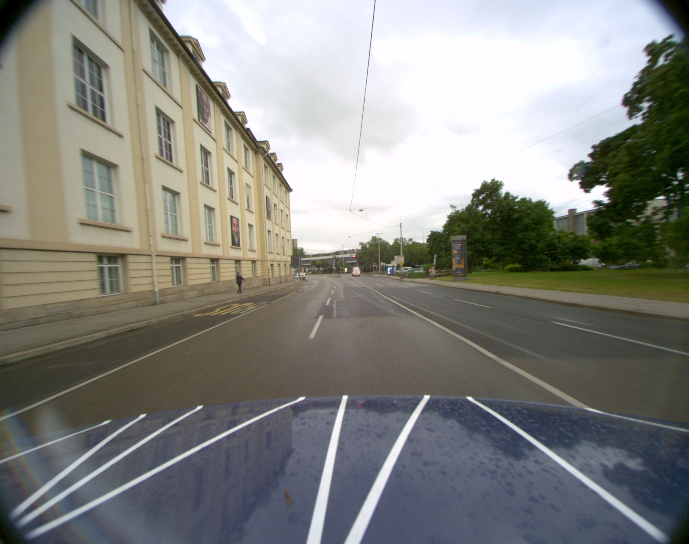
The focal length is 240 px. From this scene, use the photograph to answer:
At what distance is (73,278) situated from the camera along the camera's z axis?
31.5ft

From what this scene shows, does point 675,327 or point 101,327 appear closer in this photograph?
point 675,327

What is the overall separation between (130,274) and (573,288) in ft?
76.5

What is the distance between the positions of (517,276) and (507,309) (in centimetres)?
1621

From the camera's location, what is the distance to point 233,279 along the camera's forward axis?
23.5 metres

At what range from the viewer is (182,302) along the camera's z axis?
15150 millimetres

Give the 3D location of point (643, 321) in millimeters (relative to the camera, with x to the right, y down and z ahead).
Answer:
(8647, 1359, 7025)

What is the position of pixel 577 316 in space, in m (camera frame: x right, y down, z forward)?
(7.39, 1.33, 7.71)

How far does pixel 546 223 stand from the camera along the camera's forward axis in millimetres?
31883

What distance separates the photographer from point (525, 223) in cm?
3153

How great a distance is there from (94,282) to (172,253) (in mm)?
5335

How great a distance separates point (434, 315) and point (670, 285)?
11487 millimetres

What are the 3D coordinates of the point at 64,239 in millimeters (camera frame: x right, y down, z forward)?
(-10891, -1378, 9381)

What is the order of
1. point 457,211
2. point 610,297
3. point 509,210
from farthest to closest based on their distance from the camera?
1. point 457,211
2. point 509,210
3. point 610,297

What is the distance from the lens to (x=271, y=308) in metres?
12.1

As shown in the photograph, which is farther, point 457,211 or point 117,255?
point 457,211

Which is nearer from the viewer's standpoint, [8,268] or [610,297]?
[8,268]

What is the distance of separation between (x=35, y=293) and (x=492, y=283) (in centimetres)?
2512

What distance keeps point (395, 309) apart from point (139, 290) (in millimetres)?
13088

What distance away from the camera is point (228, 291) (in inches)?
868

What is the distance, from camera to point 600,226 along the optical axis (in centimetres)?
1978

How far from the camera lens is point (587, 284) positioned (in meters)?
13.7

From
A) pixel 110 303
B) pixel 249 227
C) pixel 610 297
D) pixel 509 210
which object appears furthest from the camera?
pixel 509 210
